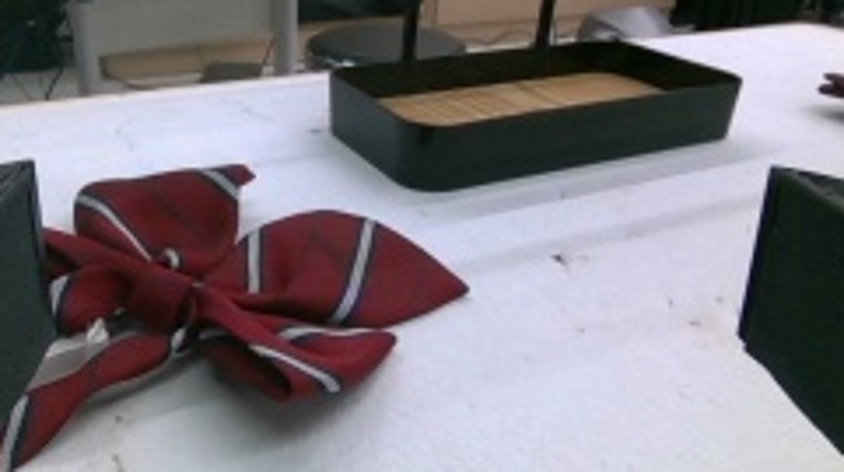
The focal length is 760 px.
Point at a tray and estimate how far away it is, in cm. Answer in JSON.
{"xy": [485, 131], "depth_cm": 31.9}
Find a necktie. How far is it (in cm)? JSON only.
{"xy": [274, 302], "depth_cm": 22.2}
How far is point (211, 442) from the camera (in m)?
0.187
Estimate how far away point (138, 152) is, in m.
0.360
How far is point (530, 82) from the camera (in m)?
0.442
